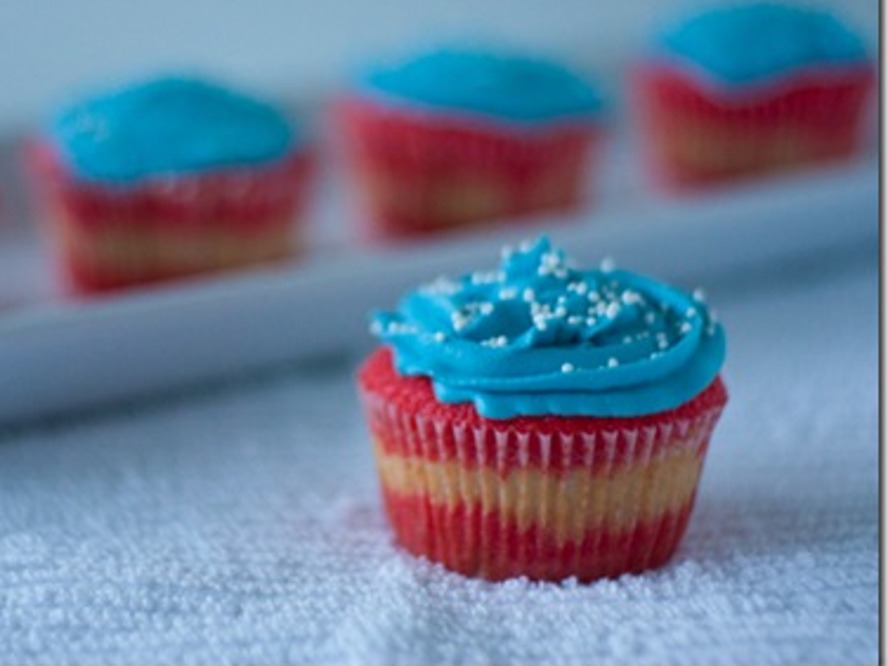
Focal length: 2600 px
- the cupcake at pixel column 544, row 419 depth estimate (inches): 13.9
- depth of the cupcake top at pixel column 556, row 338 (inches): 14.1
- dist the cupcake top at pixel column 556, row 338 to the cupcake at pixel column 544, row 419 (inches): 0.5
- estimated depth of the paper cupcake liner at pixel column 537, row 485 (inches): 14.0
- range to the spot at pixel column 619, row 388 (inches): 13.9
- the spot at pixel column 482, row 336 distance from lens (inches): 14.2
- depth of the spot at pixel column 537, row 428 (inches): 13.8
